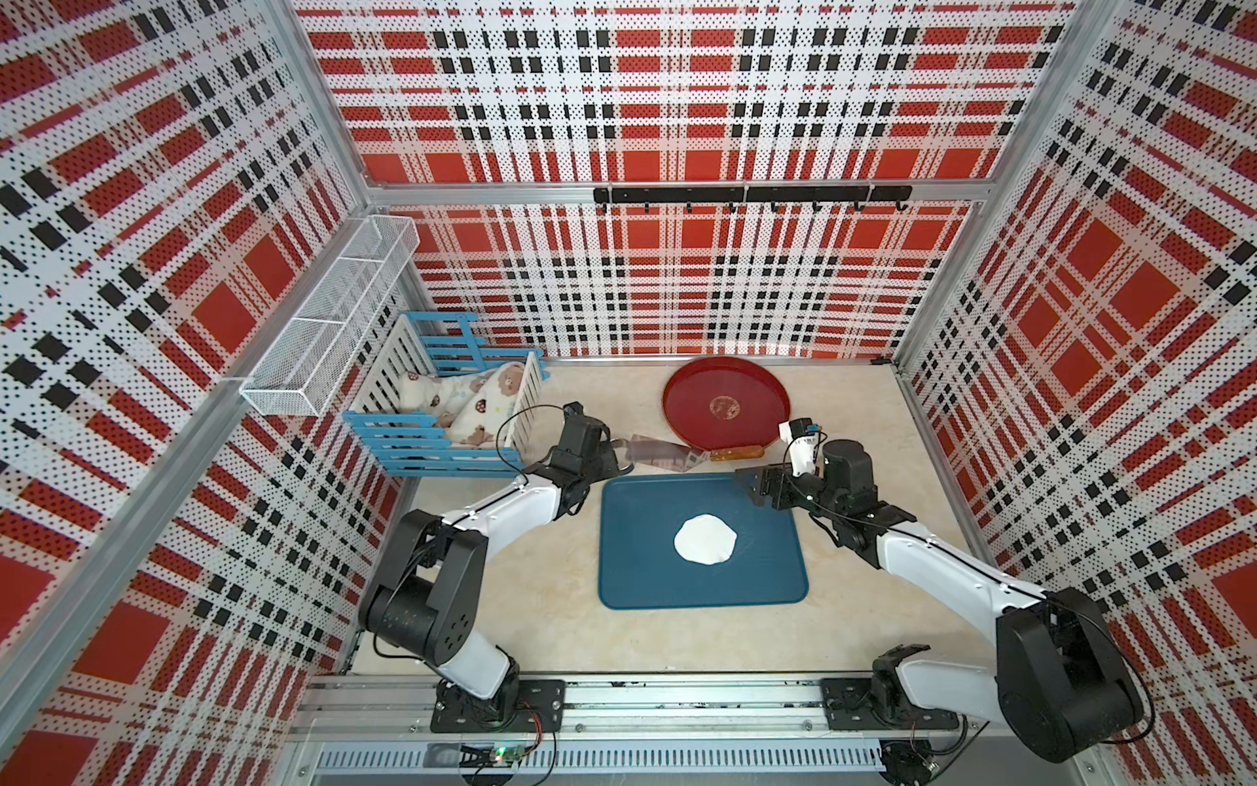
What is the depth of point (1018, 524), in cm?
89.0
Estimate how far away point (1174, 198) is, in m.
0.617
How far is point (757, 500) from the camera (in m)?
0.768
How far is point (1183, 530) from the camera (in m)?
0.610
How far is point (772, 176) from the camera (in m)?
0.916
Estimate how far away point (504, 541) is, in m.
0.553
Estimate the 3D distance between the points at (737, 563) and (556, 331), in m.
0.721
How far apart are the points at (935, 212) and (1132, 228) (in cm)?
34.1
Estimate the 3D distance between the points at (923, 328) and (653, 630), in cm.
93.0
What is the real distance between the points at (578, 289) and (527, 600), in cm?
68.4
